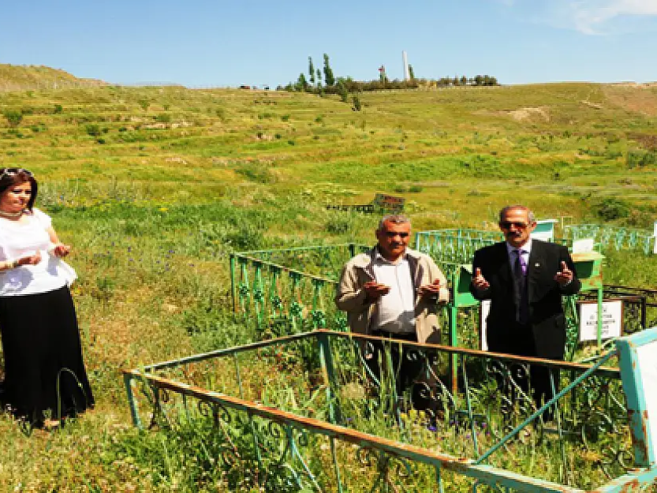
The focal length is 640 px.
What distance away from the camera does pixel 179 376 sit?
16.7 ft

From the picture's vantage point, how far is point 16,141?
47.0 m

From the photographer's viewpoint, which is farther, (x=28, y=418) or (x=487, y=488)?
(x=28, y=418)

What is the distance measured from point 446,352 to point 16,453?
2533mm

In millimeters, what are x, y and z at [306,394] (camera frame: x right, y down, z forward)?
(-135, 920, 3984)

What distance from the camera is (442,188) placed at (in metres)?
37.9

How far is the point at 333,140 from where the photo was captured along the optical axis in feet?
189

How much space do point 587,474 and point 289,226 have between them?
47.2 ft

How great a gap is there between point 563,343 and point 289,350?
268cm

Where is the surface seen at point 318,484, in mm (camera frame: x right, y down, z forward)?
(-45, 1071, 2885)

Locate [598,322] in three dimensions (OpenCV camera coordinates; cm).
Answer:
(248, 70, 575)

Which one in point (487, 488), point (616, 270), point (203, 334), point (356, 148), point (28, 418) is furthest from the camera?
point (356, 148)

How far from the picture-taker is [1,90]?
250 feet

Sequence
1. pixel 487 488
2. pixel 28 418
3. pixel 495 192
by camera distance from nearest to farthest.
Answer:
pixel 487 488, pixel 28 418, pixel 495 192

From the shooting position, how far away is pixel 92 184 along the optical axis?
23826mm

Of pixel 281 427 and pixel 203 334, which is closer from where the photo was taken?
pixel 281 427

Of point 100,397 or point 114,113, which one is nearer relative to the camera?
point 100,397

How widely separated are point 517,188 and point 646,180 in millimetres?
11695

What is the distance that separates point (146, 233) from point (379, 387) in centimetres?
1123

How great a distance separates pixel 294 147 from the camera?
53.1 meters

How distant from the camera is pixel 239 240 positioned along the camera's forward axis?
45.3 feet

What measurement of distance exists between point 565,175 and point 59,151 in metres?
35.9

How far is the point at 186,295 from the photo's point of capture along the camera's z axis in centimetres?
870
